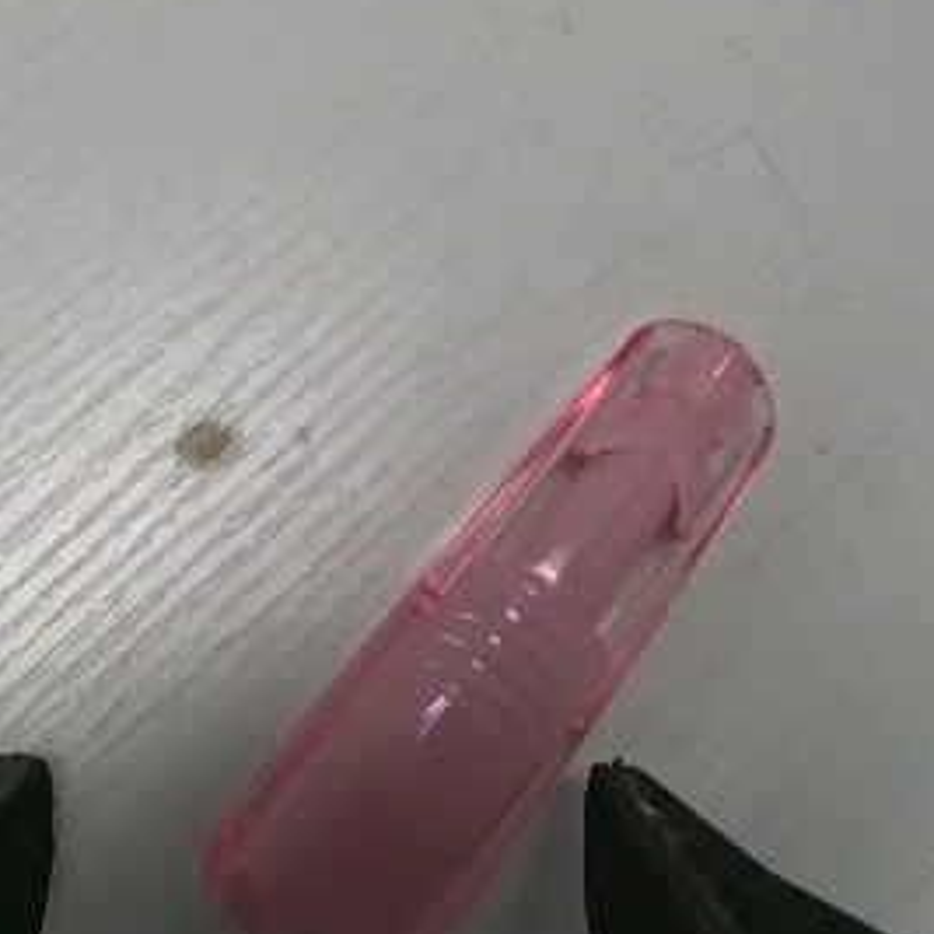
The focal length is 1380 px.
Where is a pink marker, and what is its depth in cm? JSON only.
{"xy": [393, 806], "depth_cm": 14.7}
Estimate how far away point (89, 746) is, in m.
0.154
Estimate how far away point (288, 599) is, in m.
0.157
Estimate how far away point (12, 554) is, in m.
0.153
